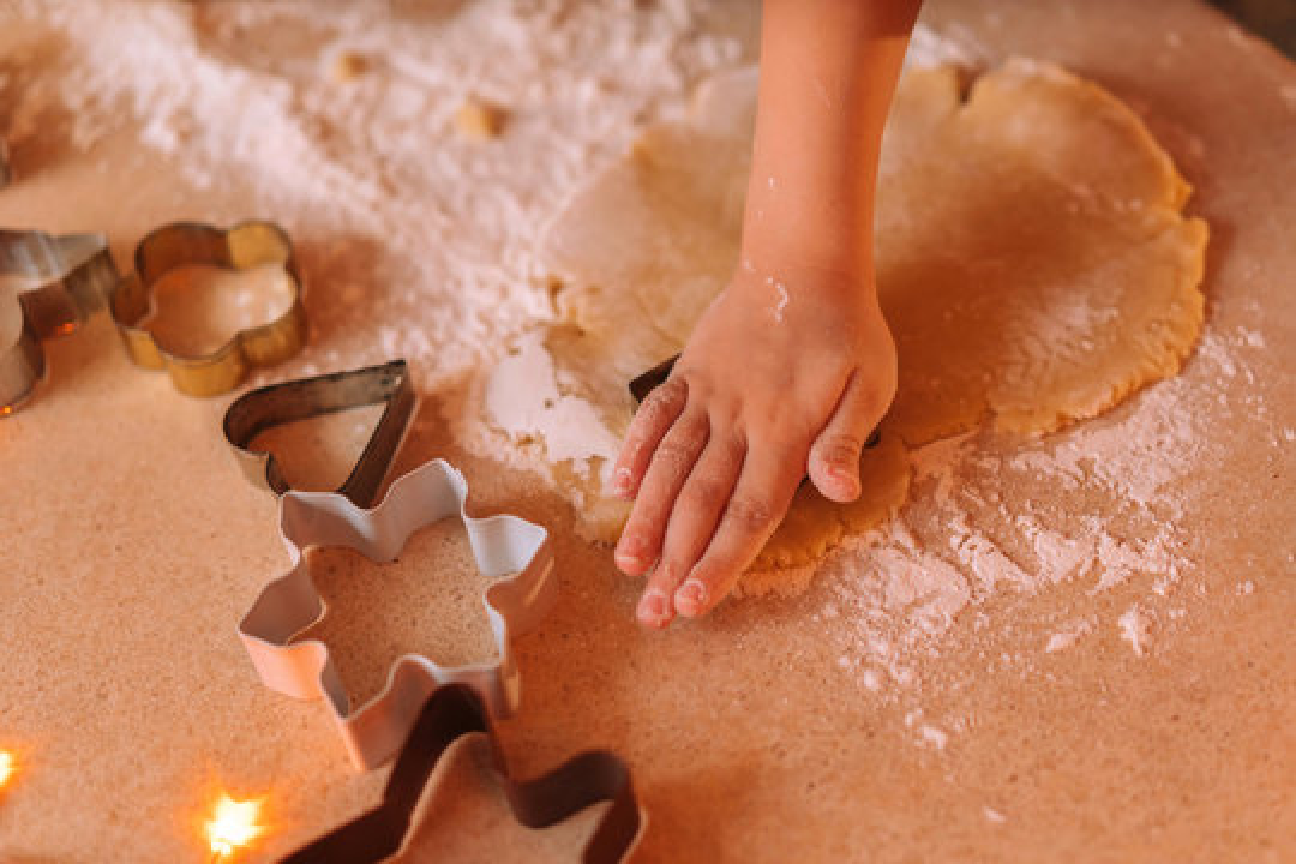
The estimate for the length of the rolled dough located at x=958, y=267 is 25.8 cm.
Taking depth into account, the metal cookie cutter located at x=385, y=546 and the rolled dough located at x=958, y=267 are 22.3 cm apart.
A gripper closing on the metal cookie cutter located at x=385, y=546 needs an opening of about 9.5 cm.
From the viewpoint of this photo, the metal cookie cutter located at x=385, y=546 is 51.7 cm away.
